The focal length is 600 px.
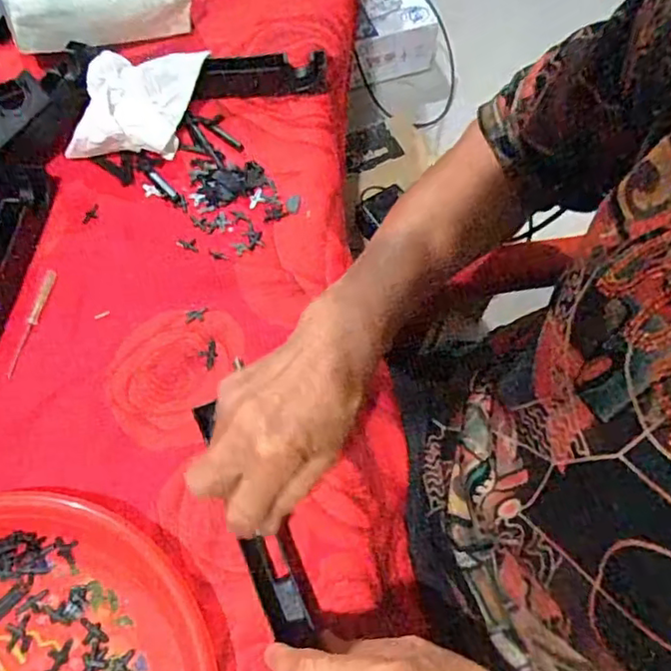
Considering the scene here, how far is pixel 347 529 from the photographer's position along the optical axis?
38.5 centimetres

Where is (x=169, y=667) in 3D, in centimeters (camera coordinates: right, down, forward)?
(-9.6, 19.1, 33.5)

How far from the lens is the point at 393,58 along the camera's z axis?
4.141ft

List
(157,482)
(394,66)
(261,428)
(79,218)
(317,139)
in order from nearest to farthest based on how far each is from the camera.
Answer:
1. (261,428)
2. (157,482)
3. (79,218)
4. (317,139)
5. (394,66)

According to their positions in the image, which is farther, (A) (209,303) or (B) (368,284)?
(A) (209,303)

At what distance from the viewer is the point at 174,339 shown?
437 mm

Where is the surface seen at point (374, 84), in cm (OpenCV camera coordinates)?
(8.2, -53.9, 129.5)

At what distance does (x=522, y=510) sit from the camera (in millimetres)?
322

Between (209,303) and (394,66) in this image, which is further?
(394,66)

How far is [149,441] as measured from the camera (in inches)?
15.89

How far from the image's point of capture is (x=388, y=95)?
1.337m

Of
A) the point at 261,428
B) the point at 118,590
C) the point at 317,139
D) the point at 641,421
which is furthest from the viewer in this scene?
the point at 317,139

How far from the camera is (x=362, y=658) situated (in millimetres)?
291

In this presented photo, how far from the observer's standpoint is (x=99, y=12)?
20.96 inches

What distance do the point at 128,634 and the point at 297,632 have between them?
100 millimetres

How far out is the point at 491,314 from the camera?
0.553m

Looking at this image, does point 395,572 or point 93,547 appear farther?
point 395,572

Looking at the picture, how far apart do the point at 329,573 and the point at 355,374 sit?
0.134 meters

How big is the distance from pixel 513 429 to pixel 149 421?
0.783 feet

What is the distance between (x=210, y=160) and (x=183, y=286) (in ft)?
0.428

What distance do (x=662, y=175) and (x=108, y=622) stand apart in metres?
0.369

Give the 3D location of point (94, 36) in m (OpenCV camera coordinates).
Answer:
(-0.231, -0.287, 0.554)
